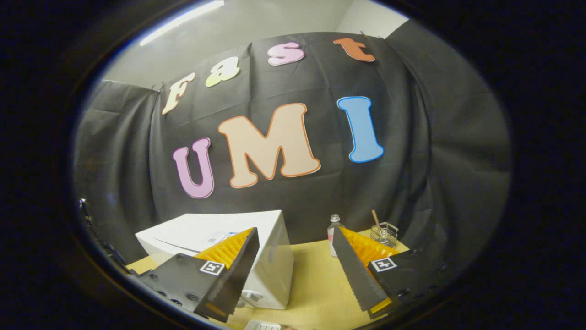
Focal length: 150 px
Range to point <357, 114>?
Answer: 501 millimetres.
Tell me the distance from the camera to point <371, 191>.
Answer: 524 millimetres.
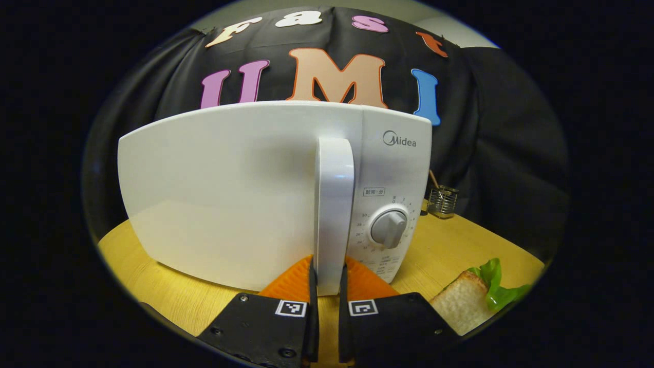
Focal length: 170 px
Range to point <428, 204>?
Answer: 468 millimetres.
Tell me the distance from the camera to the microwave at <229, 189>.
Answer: 112 millimetres.
